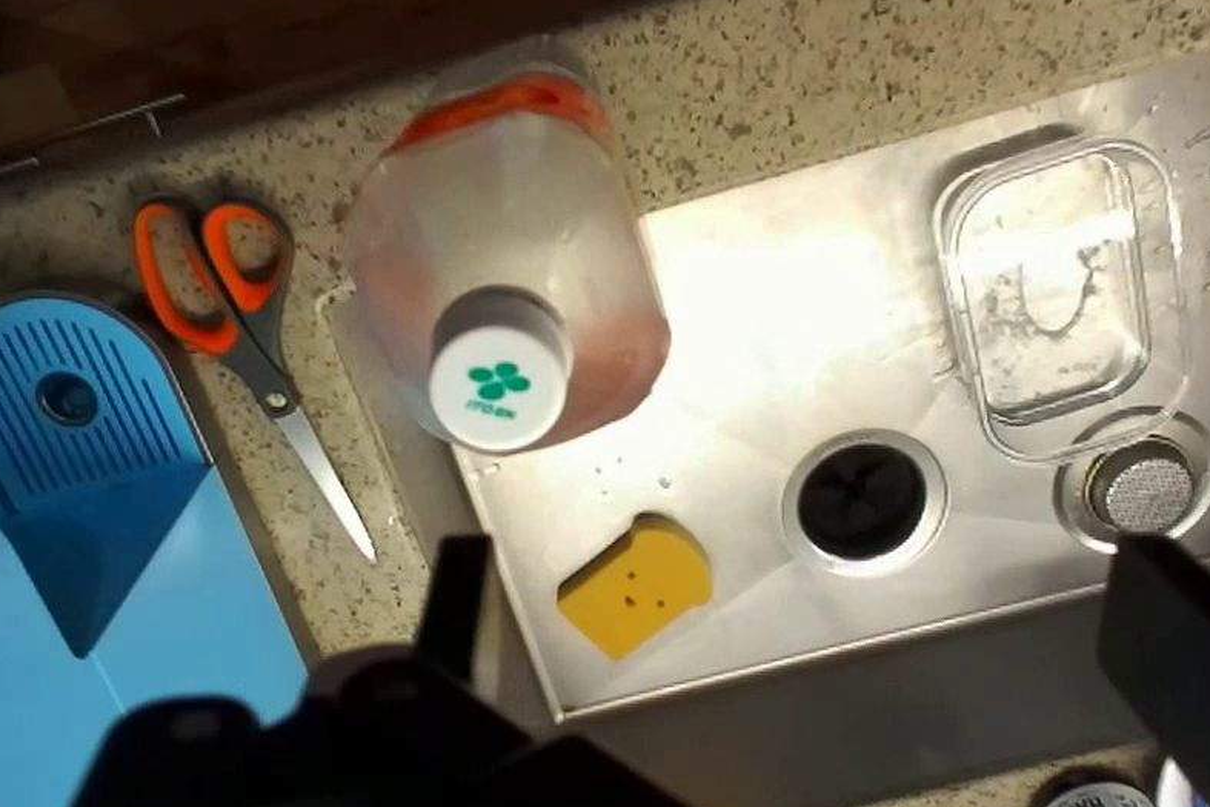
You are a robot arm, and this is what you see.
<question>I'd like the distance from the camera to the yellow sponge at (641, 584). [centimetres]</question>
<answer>Somewhere near 77.5 cm.</answer>
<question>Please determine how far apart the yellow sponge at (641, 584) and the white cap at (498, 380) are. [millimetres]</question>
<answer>Roughly 549 mm.</answer>
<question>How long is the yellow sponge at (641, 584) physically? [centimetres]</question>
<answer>That's around 10.3 cm.</answer>
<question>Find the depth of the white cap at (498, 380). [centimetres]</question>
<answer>Depth: 23.7 cm.</answer>
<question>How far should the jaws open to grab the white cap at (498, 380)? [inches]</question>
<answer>1.1 in, roughly.</answer>
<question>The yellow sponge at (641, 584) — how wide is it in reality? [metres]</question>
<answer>roughly 0.071 m</answer>
